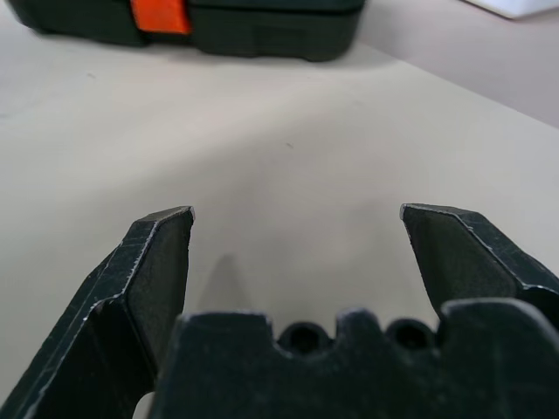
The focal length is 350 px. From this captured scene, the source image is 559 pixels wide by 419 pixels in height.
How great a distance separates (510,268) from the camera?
0.061 meters

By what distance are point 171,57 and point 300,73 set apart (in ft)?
0.259

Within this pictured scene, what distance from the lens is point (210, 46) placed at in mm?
207

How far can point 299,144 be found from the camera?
0.542 ft

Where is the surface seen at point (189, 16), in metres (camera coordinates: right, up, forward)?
(-0.049, 0.109, 0.197)

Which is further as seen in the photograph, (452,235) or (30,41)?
(30,41)

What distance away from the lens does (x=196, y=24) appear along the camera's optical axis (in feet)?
0.646

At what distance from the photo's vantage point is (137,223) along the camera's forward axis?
3.01 inches

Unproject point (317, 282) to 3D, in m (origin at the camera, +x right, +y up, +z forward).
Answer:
(0.014, -0.025, 0.113)

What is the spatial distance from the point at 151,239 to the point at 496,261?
0.067 meters

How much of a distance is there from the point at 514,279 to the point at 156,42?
23.0cm

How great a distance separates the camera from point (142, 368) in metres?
0.061

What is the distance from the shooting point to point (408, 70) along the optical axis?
224mm

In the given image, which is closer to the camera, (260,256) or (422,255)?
(422,255)

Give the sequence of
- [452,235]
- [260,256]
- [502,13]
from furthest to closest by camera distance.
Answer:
[502,13] > [260,256] > [452,235]

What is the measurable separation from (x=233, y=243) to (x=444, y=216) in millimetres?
69

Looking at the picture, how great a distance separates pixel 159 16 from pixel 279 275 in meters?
0.167

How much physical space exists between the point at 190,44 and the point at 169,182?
0.399 ft

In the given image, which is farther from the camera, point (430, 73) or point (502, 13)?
point (502, 13)

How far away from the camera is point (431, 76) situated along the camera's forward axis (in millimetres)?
221

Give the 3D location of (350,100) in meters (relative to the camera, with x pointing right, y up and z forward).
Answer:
(0.043, 0.059, 0.194)

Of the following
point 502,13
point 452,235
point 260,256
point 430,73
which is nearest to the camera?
point 452,235

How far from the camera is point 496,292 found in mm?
63
